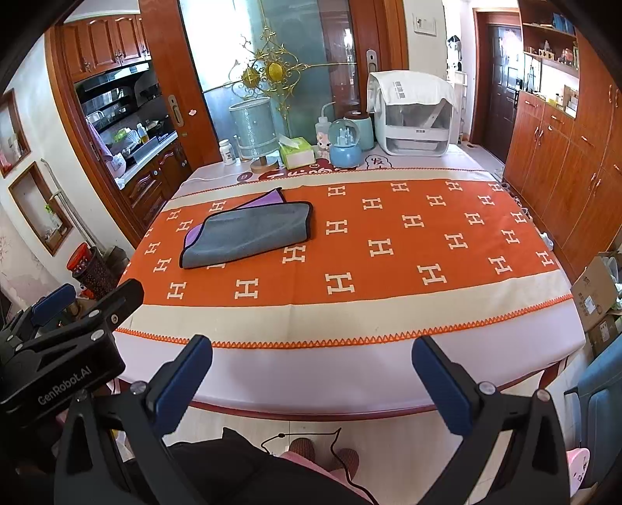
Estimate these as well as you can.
Compute the depth of pixel 140,225 in camera coordinates. Measure in millimetres.
Answer: It's about 1271 mm away.
How far is pixel 373,316 from me, looking through this camera (millimetres)?
Answer: Estimated at 369 mm.
What distance is pixel 274,429 from the camera at (millimetres)?
Answer: Looks like 869 mm.
between pixel 265,91 and pixel 303,225 which is further from camera
Answer: The farther one is pixel 265,91.
pixel 135,213 or pixel 246,354 nearer to camera
Answer: Pixel 246,354 is nearer.
Calculate the distance from pixel 373,316 to pixel 303,225. Measure in millimetres.
Answer: Looks like 234 mm.
